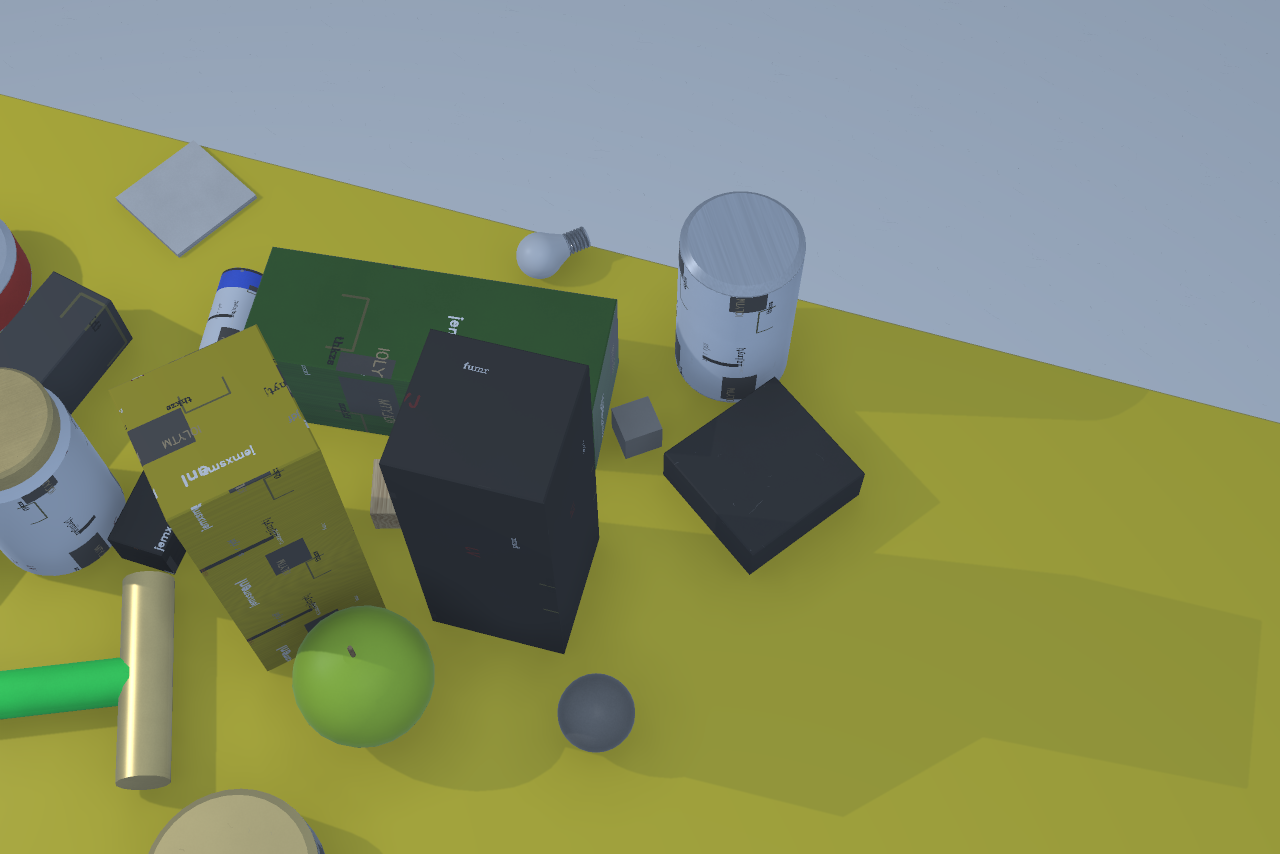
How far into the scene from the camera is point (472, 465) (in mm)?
655

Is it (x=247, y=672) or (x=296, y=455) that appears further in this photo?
(x=247, y=672)

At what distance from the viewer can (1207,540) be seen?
85.0cm

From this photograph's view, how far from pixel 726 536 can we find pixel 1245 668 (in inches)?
11.18

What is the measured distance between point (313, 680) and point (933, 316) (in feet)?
4.598

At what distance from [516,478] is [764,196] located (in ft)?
0.799

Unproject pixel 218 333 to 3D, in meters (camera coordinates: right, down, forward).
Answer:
(-0.240, -0.053, 0.873)

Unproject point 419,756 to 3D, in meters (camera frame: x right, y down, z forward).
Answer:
(-0.114, 0.171, 0.794)

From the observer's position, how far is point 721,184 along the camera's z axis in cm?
211.2

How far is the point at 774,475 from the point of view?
2.744 feet

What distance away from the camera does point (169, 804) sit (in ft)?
2.568

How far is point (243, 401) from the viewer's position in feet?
2.186

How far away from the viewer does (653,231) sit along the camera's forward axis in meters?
2.076

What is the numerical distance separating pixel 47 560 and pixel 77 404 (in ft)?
0.363

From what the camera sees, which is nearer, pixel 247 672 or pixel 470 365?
pixel 470 365

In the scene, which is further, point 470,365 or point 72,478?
point 72,478

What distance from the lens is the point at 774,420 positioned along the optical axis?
2.795 feet
